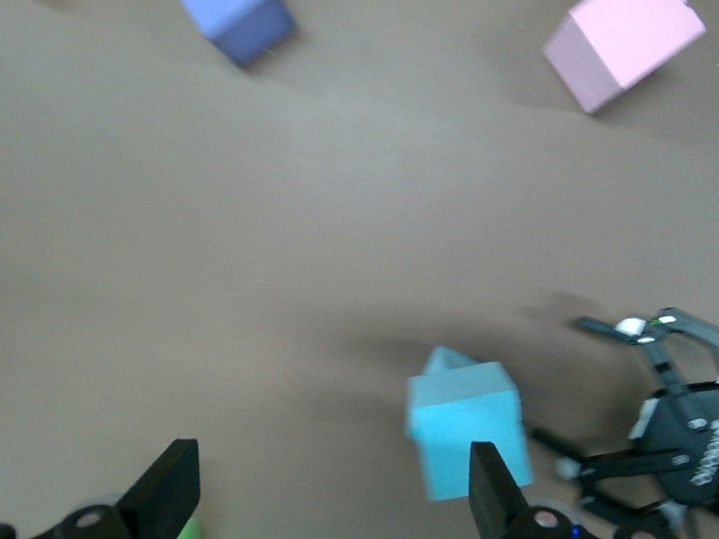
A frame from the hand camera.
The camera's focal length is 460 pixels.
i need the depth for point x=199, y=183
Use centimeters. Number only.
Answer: 39.0
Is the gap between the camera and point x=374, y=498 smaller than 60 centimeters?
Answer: Yep
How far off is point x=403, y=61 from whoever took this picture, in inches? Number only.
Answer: 14.3
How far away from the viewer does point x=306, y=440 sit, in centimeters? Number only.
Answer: 40.5
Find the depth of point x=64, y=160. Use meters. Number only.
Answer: 0.401
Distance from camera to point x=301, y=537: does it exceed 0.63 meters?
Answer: Nope
